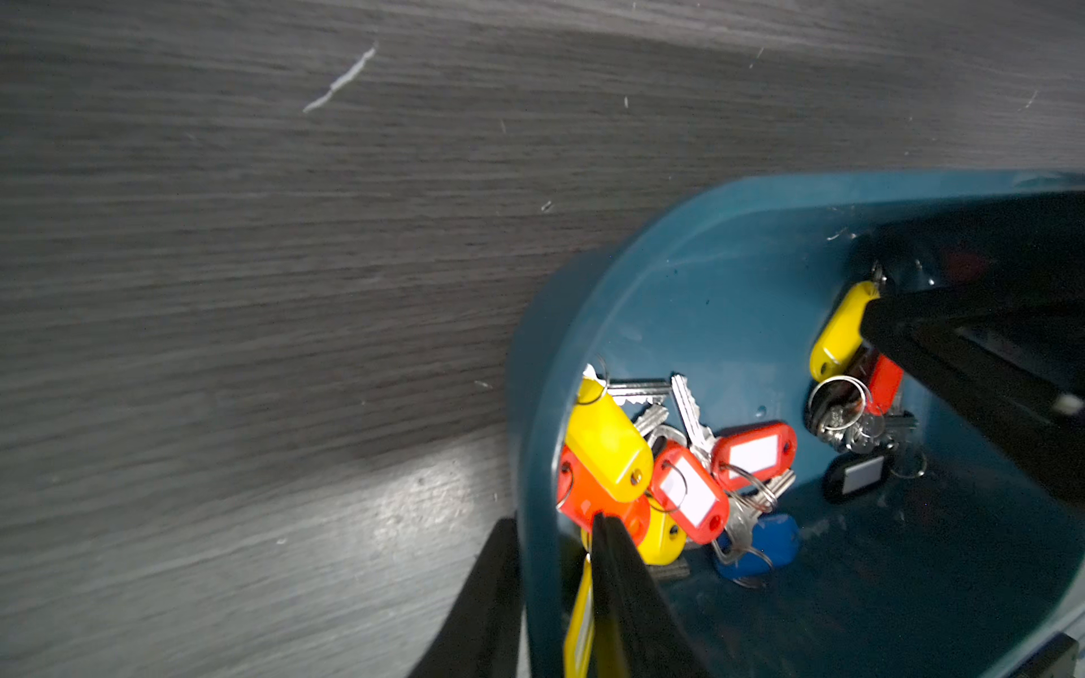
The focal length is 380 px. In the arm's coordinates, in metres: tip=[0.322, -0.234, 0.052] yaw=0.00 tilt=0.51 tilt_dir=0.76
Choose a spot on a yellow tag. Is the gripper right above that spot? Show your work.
Yellow tag: pixel (838, 342)
Going straight down, the gripper lands at: (508, 476)
Offset right in the image: about 0.139 m
Offset up in the image: about 0.036 m
Image right, in the arm's axes = (cos(yaw), sin(yaw)) = (cos(0.00), sin(0.00)) = (1.000, 0.000)
Image up, in the arm's axes = (-sin(yaw), cos(yaw)) = (0.000, 1.000)
Move = offset right * image right + offset up * image up = 0.139 * (1.000, 0.000) + 0.036 * (0.000, 1.000) = (0.139, 0.036) m
New position = tip + move = (0.322, -0.234) + (0.139, 0.036) = (0.461, -0.198) m
Distance to move = sqrt(0.139^2 + 0.036^2) = 0.144 m
Lined up (within 0.02 m)? 0.144 >= 0.02, so no
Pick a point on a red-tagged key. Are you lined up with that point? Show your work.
Red-tagged key: pixel (687, 492)
Going straight down, the gripper lands at: (508, 476)
Offset right in the image: about 0.059 m
Offset up in the image: about -0.008 m
Image right, in the arm's axes = (cos(yaw), sin(yaw)) = (cos(0.00), sin(0.00)) = (1.000, 0.000)
Image up, in the arm's axes = (-sin(yaw), cos(yaw)) = (0.000, 1.000)
Move = offset right * image right + offset up * image up = 0.059 * (1.000, 0.000) + (-0.008) * (0.000, 1.000) = (0.059, -0.008) m
New position = tip + move = (0.322, -0.234) + (0.059, -0.008) = (0.381, -0.242) m
Distance to move = sqrt(0.059^2 + (-0.008)^2) = 0.060 m
Lined up (within 0.02 m)? 0.060 >= 0.02, so no
